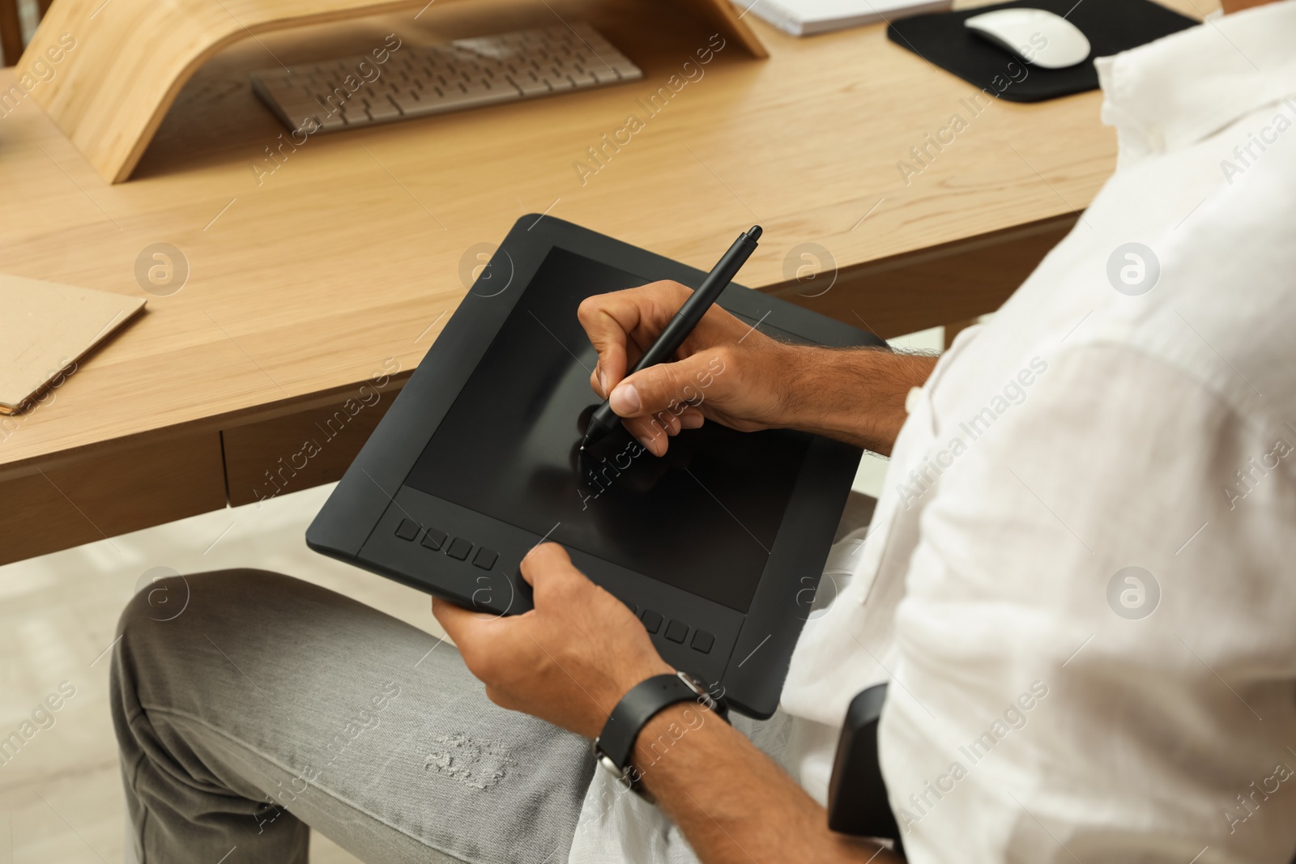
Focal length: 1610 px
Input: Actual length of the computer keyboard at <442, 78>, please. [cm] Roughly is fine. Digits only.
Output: 26
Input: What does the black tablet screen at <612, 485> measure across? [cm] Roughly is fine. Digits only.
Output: 18
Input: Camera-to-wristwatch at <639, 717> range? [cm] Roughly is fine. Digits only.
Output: 77
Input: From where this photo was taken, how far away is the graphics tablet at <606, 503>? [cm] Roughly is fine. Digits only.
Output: 83
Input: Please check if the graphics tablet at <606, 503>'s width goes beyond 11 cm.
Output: yes
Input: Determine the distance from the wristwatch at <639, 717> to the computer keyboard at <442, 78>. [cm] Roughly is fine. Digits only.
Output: 54
